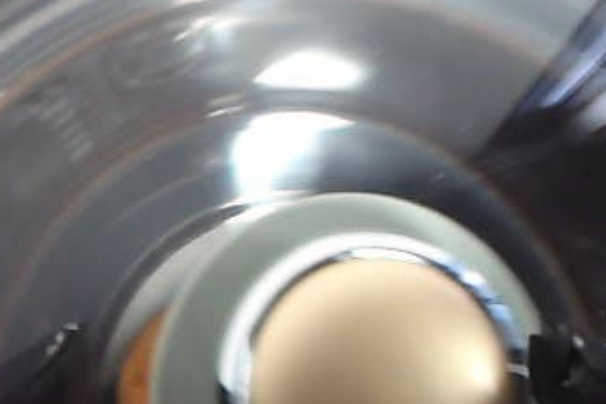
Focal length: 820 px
The knob near <377, 392>: nearer than 1 cm to the end effector's fingertips?
Nope.
